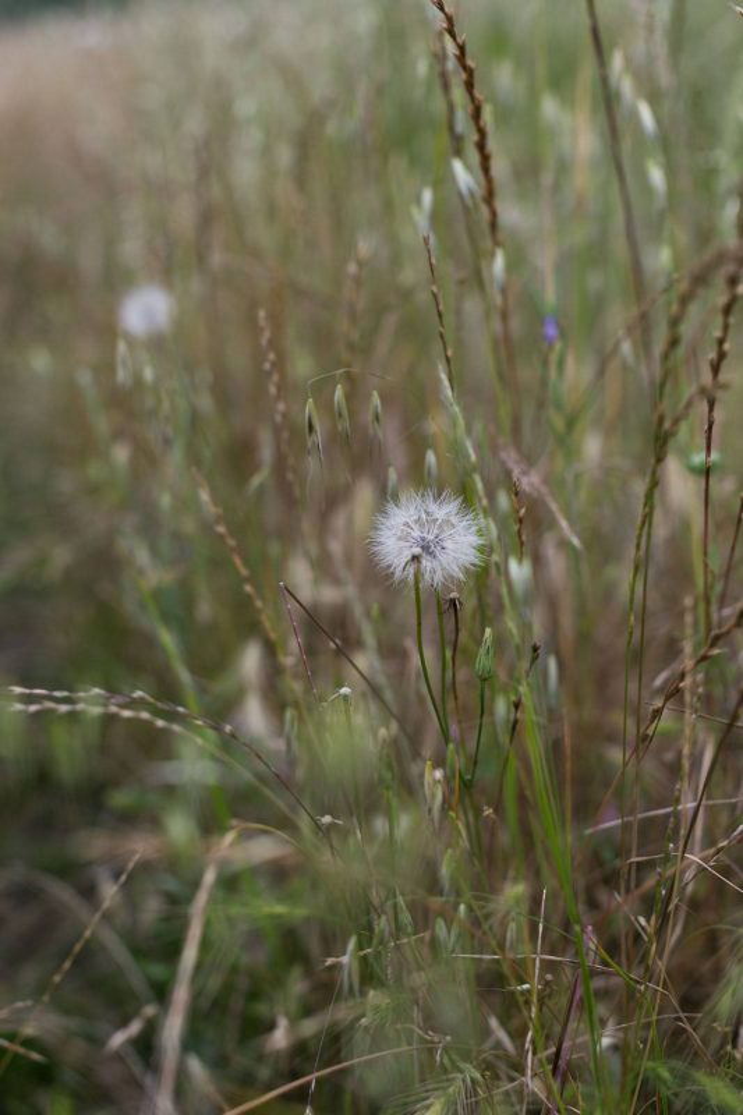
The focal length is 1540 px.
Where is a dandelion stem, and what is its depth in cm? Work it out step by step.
Position in the image: (423, 652)
Endpoints: (414, 562), (445, 746)
Apparent size = √((445 − 414)² + (746 − 562)²) = 187 px
Real size ≈ 6.9 cm
Depth = focal length × real size / apparent size = 1540 × 6.9 / 187 = 56.8 cm
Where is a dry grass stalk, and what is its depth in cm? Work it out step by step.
Position in the image: (278, 404)
Endpoints: (261, 307), (297, 503)
Apparent size = √((297 − 261)² + (503 − 307)²) = 199 px
Real size ≈ 8.8 cm
Depth = focal length × real size / apparent size = 1540 × 8.8 / 199 = 68.1 cm
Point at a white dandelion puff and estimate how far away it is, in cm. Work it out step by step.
Position in the image: (427, 538)
Endpoints: (372, 531), (483, 545)
Apparent size = √((483 − 372)² + (545 − 531)²) = 112 px
Real size ≈ 4.3 cm
Depth = focal length × real size / apparent size = 1540 × 4.3 / 112 = 59.1 cm
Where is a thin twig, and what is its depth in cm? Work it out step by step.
Position in the image: (349, 661)
Endpoints: (282, 581), (413, 742)
Apparent size = √((413 − 282)² + (742 − 581)²) = 208 px
Real size ≈ 8.2 cm
Depth = focal length × real size / apparent size = 1540 × 8.2 / 208 = 60.7 cm
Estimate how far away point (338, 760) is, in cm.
66.1
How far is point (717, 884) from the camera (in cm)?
76.0
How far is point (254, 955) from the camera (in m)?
0.91
